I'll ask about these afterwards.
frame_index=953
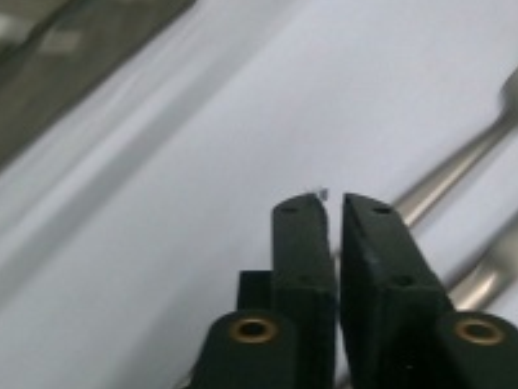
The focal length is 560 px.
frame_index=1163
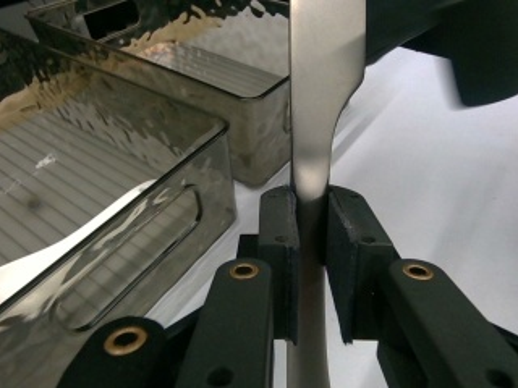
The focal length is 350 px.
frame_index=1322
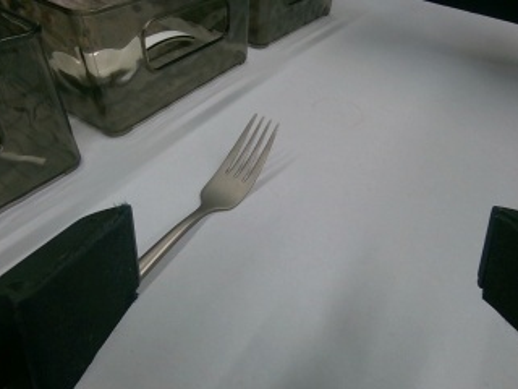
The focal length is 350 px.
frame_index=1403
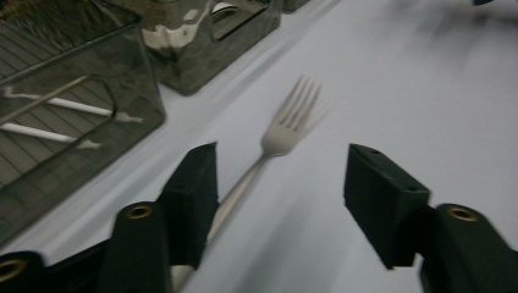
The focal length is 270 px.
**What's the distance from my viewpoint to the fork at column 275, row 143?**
191 mm

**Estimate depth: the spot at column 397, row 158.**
188 mm

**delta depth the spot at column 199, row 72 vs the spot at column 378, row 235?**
133 mm

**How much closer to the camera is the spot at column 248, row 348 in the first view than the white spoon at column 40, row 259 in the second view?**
142 mm

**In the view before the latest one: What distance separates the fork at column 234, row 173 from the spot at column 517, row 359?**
168 mm

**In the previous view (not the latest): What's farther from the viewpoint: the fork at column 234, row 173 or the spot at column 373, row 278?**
the fork at column 234, row 173

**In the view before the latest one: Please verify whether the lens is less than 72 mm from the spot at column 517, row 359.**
no

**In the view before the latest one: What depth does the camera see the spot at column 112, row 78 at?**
206 mm

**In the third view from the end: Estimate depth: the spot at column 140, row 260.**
183 mm

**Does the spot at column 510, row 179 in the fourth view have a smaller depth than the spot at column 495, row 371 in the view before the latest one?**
no

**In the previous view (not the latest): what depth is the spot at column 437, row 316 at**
160 mm

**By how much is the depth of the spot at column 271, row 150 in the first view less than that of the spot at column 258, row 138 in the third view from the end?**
60 mm

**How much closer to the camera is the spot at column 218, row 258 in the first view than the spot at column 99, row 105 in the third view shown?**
62 mm

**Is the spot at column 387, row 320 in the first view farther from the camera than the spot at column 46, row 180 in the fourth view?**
no

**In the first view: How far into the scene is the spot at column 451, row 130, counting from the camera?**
171 mm

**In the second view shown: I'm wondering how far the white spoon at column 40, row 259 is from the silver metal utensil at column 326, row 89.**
198 mm

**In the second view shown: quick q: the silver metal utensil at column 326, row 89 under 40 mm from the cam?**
no

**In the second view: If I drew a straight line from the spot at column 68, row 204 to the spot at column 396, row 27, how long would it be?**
244 mm

